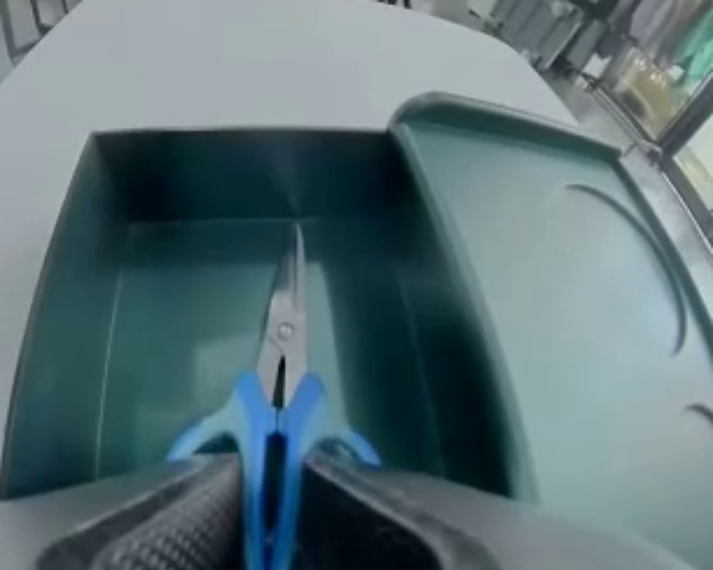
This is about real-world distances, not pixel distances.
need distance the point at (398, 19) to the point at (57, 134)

418 millimeters

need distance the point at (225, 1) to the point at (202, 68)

169 millimeters

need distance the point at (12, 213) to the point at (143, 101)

119 millimeters

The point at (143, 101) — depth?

196 millimeters

